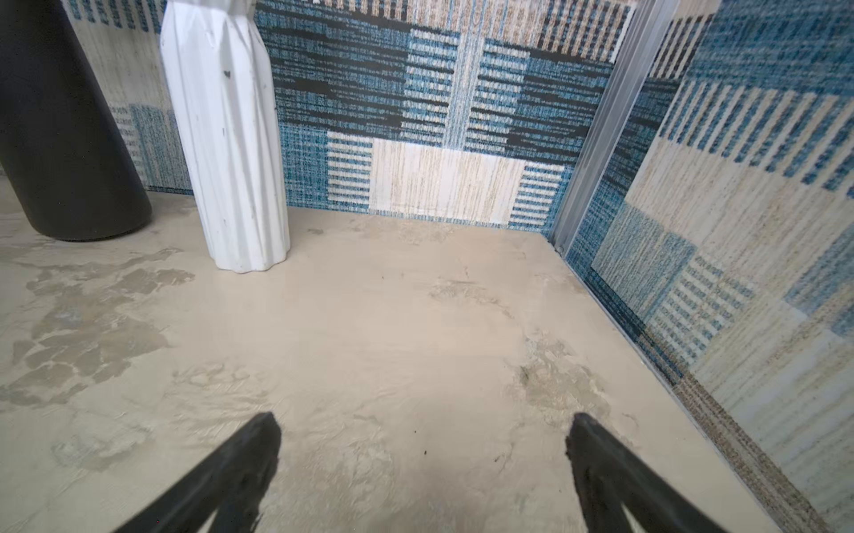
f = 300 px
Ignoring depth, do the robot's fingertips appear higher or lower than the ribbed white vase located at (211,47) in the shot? In the shot, the robot's fingertips appear lower than the ribbed white vase located at (211,47).
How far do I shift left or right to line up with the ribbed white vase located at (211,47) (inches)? For the ribbed white vase located at (211,47): 6.2 inches to the left.
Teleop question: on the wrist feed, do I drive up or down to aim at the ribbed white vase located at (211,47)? Up, in the image.
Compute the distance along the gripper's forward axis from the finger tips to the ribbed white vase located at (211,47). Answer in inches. Approx. 8.5 inches.
